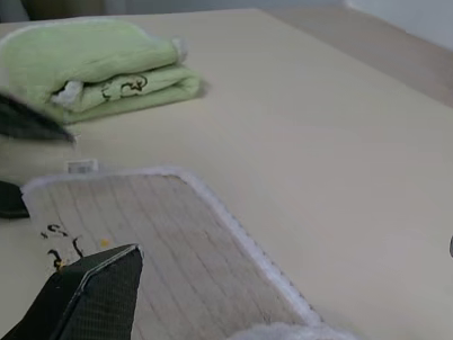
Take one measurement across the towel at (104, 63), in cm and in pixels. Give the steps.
True span ≈ 15.7 cm
Edge pixels: (10, 82), (183, 48)
Apparent span = √((183 - 10)² + (82 - 48)²) = 176 px
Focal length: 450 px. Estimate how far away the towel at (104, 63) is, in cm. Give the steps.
Depth = focal length × true span / apparent span = 450 × 15.7 / 176 = 40.1 cm
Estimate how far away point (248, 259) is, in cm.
26.9
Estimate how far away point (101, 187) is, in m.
0.312
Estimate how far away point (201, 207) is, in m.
0.303
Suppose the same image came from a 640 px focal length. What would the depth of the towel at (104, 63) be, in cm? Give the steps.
Depth = focal length × true span / apparent span = 640 × 15.7 / 176 = 57.1 cm
